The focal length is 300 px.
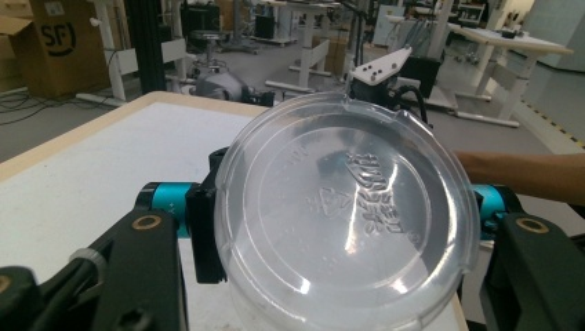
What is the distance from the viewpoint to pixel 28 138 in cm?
161.3

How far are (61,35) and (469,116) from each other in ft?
10.26

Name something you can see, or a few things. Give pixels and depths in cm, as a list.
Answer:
- cup (345, 221): 8.5 cm

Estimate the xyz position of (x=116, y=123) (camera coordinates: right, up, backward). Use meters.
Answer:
(-0.300, 0.072, -0.507)

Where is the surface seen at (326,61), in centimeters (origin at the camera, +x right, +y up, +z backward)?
(37.7, 117.0, -335.9)

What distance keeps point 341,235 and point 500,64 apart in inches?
144.83

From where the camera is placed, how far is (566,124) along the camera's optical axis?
2.62 metres

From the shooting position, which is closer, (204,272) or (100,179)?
(204,272)

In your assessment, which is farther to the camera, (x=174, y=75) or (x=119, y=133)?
(x=174, y=75)

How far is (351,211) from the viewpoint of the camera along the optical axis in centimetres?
8.6

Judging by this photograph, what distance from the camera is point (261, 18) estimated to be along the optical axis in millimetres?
4441

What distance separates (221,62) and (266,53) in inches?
45.29

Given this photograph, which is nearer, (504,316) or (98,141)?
(504,316)

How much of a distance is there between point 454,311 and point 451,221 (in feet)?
0.78

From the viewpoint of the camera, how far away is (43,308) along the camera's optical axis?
0.05m

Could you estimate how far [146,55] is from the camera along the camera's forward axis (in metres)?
1.25

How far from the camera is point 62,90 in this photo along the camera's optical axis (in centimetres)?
206.3

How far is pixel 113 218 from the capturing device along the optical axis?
317mm
